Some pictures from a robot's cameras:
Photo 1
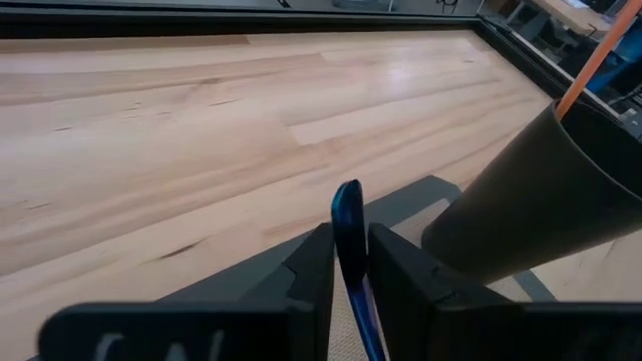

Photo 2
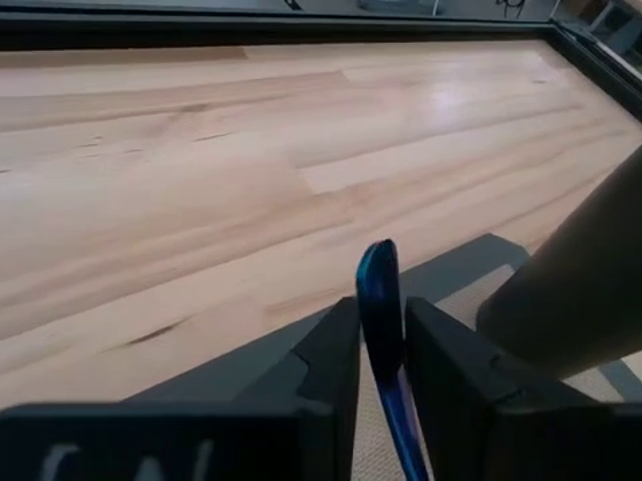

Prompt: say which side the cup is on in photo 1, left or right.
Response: Right.

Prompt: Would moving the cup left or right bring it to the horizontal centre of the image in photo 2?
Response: Left.

